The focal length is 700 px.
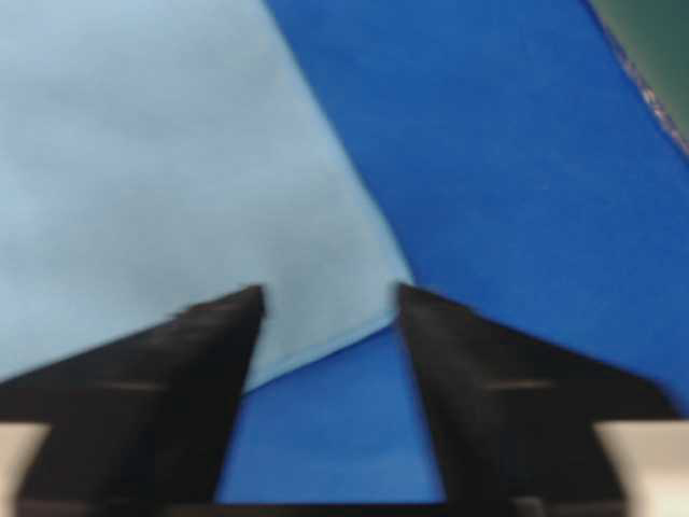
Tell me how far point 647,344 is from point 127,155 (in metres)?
0.239

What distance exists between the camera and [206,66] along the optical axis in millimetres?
335

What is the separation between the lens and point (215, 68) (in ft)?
1.099

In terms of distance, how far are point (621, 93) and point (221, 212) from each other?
20.0 centimetres

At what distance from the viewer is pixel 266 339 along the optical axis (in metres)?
0.285

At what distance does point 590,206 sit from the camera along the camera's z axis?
0.313m

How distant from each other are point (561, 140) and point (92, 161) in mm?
215

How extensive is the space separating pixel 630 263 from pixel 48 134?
0.870 feet

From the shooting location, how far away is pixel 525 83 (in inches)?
13.28

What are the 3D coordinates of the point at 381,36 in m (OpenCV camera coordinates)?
(0.021, -0.115, 0.346)

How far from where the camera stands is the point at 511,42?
347 mm

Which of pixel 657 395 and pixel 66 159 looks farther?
pixel 66 159

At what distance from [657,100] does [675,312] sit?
0.108 metres

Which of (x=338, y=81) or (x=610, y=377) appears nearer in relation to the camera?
(x=610, y=377)

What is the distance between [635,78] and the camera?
1.118ft

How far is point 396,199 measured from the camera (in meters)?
0.312

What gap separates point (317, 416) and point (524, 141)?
0.158 m

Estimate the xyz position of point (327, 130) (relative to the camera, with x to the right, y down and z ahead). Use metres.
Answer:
(-0.006, -0.064, 0.324)

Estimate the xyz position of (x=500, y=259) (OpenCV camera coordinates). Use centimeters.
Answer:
(6.9, -0.4, 30.1)

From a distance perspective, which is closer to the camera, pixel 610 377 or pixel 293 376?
pixel 610 377

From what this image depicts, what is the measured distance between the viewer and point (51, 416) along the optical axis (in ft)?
0.269
